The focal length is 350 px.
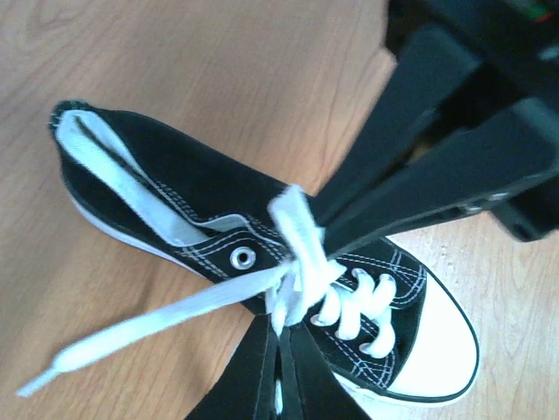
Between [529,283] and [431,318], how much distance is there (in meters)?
0.140

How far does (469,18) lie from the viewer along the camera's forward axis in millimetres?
88

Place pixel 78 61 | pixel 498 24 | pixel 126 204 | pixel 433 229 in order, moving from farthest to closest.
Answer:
1. pixel 433 229
2. pixel 78 61
3. pixel 126 204
4. pixel 498 24

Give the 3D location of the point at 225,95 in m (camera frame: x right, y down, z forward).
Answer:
(-0.035, -0.075, 0.225)

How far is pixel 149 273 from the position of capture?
7.38 inches

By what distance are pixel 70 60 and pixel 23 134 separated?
0.171 feet

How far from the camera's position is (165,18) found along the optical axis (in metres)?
0.224

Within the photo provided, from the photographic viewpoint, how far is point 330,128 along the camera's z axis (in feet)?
0.802

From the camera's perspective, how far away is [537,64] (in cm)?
8.3

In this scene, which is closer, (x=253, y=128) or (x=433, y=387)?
(x=433, y=387)

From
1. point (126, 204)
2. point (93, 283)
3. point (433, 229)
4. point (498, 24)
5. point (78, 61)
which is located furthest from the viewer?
point (433, 229)

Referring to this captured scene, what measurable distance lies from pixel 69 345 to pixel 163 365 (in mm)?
47

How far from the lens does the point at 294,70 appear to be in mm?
246

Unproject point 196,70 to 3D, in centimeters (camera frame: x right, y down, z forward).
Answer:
(-5.4, -9.1, 22.3)

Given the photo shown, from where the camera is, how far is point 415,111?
0.305ft

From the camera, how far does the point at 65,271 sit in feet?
0.575

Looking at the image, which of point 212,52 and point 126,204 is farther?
point 212,52

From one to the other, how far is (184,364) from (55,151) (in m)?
0.136

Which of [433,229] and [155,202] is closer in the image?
[155,202]

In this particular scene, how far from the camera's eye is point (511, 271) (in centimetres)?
26.7

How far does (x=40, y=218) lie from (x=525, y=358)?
334mm

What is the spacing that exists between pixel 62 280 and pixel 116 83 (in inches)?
4.62

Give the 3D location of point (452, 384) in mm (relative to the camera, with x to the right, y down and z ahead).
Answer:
(93, 94, 183)
